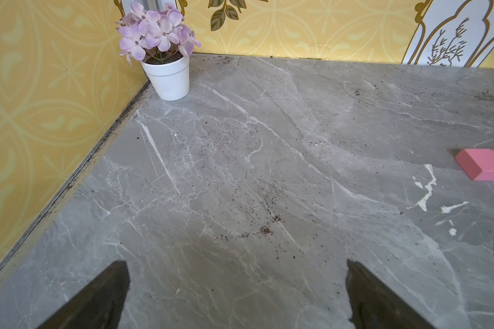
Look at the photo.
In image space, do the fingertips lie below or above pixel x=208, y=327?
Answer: In the picture, the fingertips are above pixel x=208, y=327.
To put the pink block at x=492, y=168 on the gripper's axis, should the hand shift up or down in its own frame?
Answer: Move the gripper down.
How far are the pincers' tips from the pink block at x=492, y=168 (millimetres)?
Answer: It measures 278 mm.
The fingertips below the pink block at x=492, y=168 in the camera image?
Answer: Yes.
